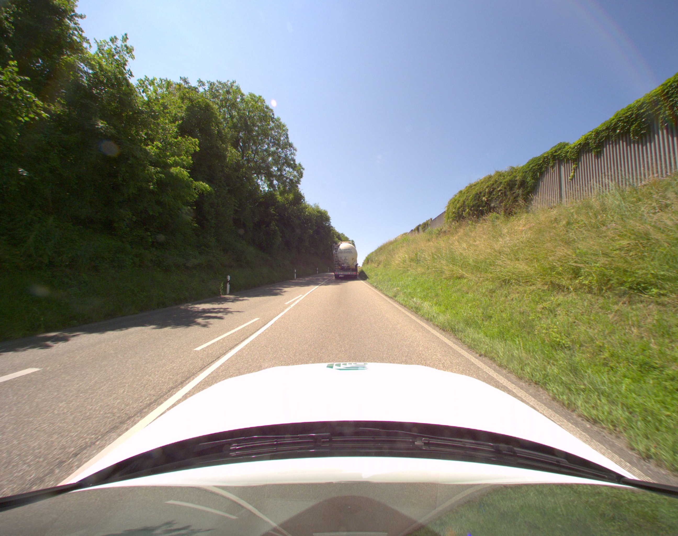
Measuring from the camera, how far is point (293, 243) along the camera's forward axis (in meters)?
36.6

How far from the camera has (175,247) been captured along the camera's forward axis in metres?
14.7

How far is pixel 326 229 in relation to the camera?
52864 millimetres

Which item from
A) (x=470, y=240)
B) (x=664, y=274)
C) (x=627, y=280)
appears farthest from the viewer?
(x=470, y=240)

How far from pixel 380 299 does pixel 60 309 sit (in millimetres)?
10692

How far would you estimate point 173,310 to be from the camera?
8917 mm

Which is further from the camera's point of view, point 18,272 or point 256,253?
point 256,253

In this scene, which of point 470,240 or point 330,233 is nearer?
point 470,240

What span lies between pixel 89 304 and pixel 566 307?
12.7 meters

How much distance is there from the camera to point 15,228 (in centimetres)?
794

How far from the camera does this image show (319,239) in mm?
52956

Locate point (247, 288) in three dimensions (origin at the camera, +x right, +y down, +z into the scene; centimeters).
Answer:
(-675, 149, 1774)

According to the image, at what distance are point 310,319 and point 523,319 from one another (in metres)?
5.30

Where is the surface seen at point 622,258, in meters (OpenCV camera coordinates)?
(5.67, -0.16, 5.16)

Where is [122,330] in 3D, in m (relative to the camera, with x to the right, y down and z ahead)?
(-5.33, 1.53, 6.11)

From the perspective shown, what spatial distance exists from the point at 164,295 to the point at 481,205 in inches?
767

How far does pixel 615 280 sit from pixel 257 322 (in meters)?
7.94

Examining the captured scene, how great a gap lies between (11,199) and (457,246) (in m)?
16.7

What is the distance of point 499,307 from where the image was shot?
6.69 metres

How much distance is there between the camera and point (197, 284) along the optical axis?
12.9m

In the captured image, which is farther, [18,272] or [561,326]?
[18,272]

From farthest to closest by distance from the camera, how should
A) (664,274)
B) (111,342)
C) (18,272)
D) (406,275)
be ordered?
(406,275) → (18,272) → (111,342) → (664,274)

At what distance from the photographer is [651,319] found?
151 inches
